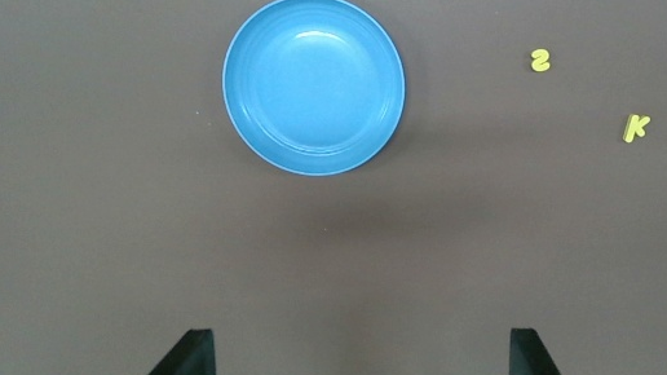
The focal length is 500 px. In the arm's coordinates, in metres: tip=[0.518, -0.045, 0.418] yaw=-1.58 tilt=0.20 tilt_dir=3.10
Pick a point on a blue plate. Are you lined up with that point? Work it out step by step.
Blue plate: at (312, 74)
Spot straight below the gripper: (387, 102)
Offset right in the picture ≈ -0.083 m
Offset up in the picture ≈ 0.032 m
Picture right, in the arm's axes = (cos(yaw), sin(yaw)) = (cos(-1.58), sin(-1.58)) = (-0.009, -1.000)
Picture up, in the arm's axes = (-sin(yaw), cos(yaw)) = (1.000, -0.009)
Move = offset right * picture right + offset up * picture up = -0.083 * (-0.009, -1.000) + 0.032 * (1.000, -0.009) = (0.033, 0.083) m
Goal = tip + move = (0.518, -0.045) + (0.033, 0.083) = (0.551, 0.038) m
Length of the move = sqrt(0.033^2 + 0.083^2) = 0.089 m
Lined up (within 0.02 m)? 0.089 >= 0.02, so no
